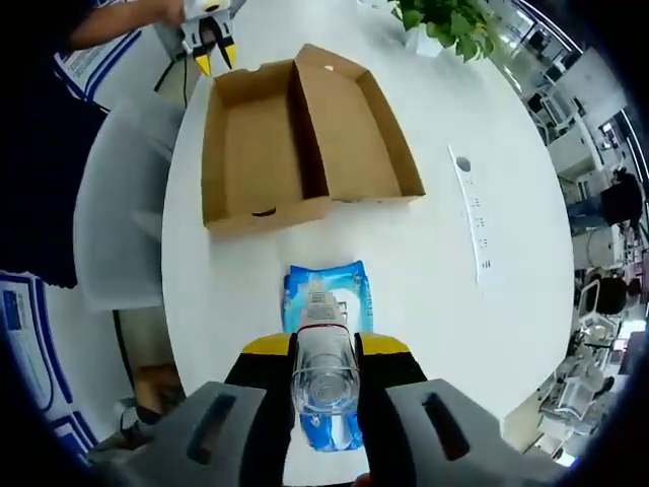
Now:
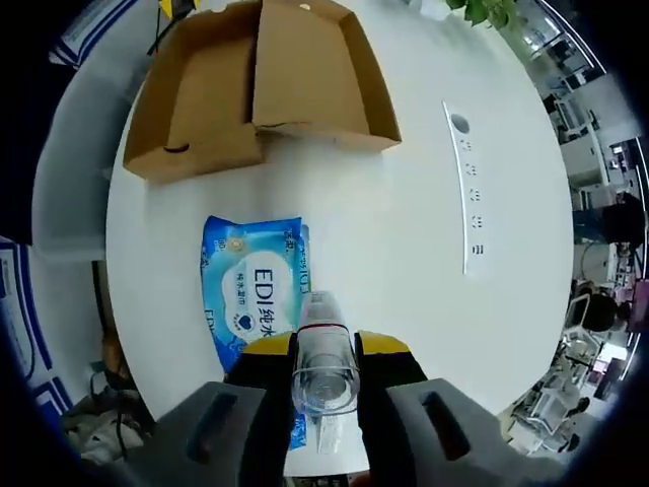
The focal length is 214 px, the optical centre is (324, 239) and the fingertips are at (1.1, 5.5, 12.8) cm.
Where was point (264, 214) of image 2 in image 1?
[328, 260]
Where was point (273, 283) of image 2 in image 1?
[347, 312]
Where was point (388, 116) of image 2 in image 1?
[415, 175]
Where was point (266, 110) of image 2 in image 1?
[333, 184]
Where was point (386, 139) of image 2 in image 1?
[415, 196]
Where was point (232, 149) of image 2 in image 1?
[311, 213]
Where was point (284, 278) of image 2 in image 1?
[354, 307]
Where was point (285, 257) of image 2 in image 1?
[354, 291]
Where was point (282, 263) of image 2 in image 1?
[352, 296]
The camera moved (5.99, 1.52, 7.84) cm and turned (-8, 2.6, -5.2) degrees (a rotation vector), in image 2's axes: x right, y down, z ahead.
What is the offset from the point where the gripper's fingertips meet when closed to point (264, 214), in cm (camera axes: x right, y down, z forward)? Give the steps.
In image 1: (328, 260)
Lens distortion: small
Corrected for the turn = (328, 260) rotated by (8, -2.6, 5.2) degrees = (318, 230)
Shift in x = 318 - 264 = 54 px
Pixels from centre = 318 - 324 = -6 px
Depth = (focal length * move right - pixels from centre * move ahead) / shift = (214 * 5.99 - (-6) * 7.84) / 54 = (1281.86 - (-47.04)) / 54 = 1328.9 / 54 = 24.6 cm
Right of the camera: about -7.2 cm
Down from the camera: about -3.0 cm
From the fingertips = (right, down, depth) - fingertips = (-7.2, -3.0, 24.6) - (1.1, 5.5, 12.8) = (-8.3, -8.5, 11.8) cm
Between the fingers? no
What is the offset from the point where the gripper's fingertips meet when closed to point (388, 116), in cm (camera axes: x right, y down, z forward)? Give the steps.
In image 1: (415, 175)
Lens distortion: too large to triangulate
Depth by eye: about 21.7 cm
Right of the camera: about 7.7 cm
Down from the camera: about -14.8 cm
From the fingertips = (right, down, depth) - fingertips = (7.7, -14.8, 21.7) - (1.1, 5.5, 12.8) = (6.6, -20.3, 8.9) cm
Between the fingers? no
